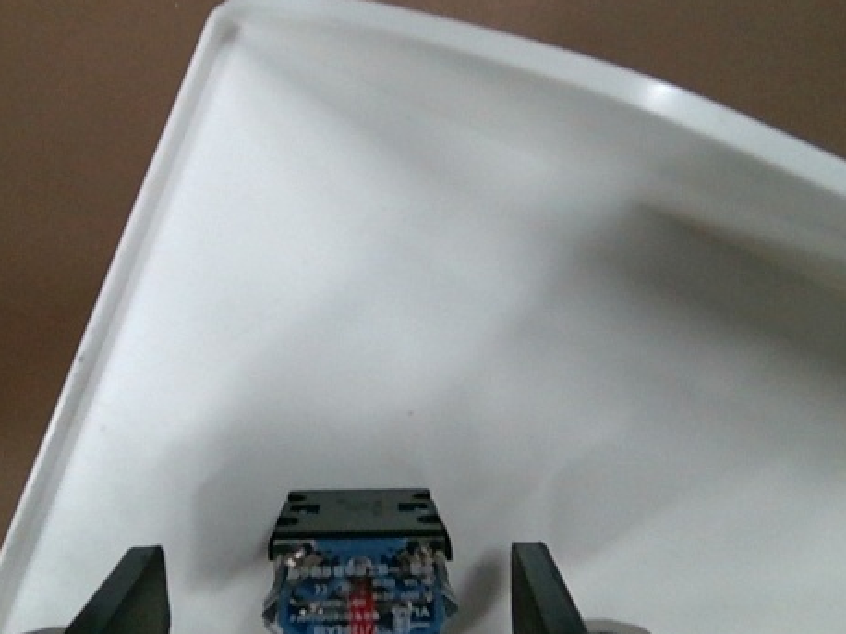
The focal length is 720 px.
**Question:** Looking at the image, how far left or right of the fingertips is the button near column 353, row 607?
**Answer:** Right by 5 mm

